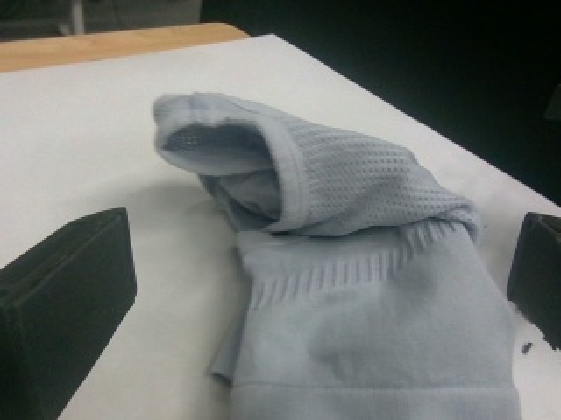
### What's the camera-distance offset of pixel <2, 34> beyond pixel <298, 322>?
approximately 1370 mm

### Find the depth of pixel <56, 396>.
approximately 62 mm

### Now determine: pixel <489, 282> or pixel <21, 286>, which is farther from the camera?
pixel <489, 282>

